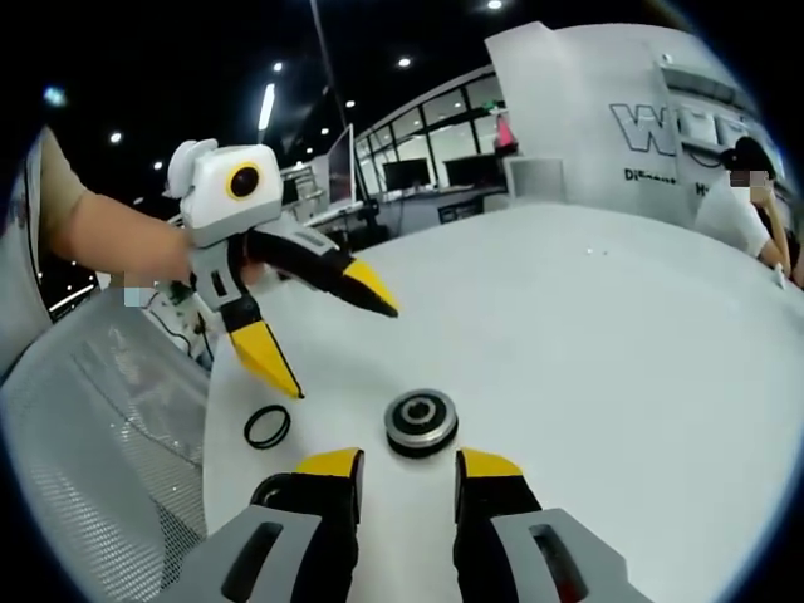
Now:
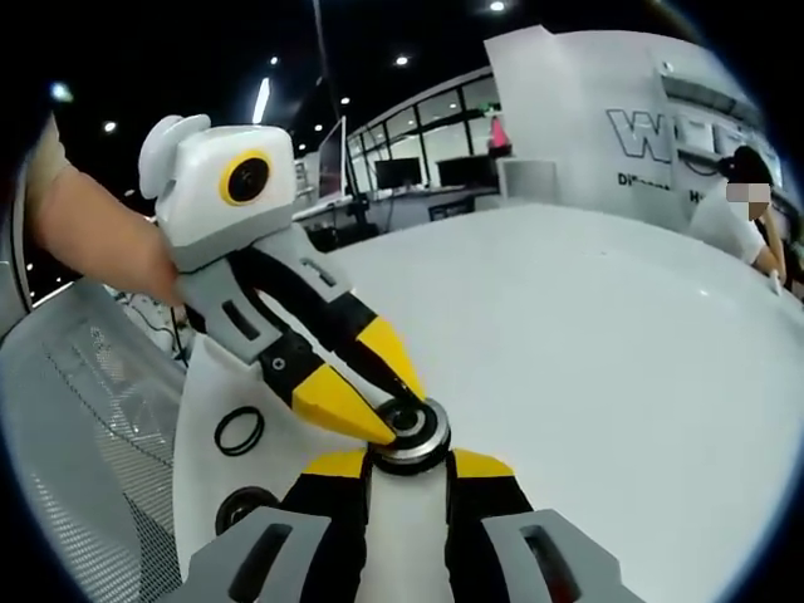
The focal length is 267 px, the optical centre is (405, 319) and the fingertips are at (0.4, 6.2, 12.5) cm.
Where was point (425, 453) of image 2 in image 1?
[435, 438]
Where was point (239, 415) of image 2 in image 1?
[267, 412]
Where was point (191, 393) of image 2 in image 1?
[217, 391]
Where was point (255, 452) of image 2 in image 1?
[283, 445]
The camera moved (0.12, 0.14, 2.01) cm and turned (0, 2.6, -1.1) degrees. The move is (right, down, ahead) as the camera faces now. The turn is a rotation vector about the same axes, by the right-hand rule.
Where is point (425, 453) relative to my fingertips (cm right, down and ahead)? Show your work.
Same point in image 1: (435, 438)
Lens distortion: too large to triangulate
Depth: about 10.9 cm
Right of the camera: about 0.9 cm
Down from the camera: about 6.1 cm
Offset = (right, down, depth) - fingertips = (0.9, 6.1, 10.9) - (0.4, 6.2, 12.5) = (0.5, -0.1, -1.6) cm
Between the fingers? yes
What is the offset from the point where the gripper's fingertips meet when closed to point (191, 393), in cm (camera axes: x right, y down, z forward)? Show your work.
Same point in image 1: (217, 391)
Lens distortion: too large to triangulate
Depth: about 19.3 cm
Right of the camera: about -21.1 cm
Down from the camera: about 7.4 cm
Offset = (right, down, depth) - fingertips = (-21.1, 7.4, 19.3) - (0.4, 6.2, 12.5) = (-21.5, 1.2, 6.8) cm
Between the fingers? no
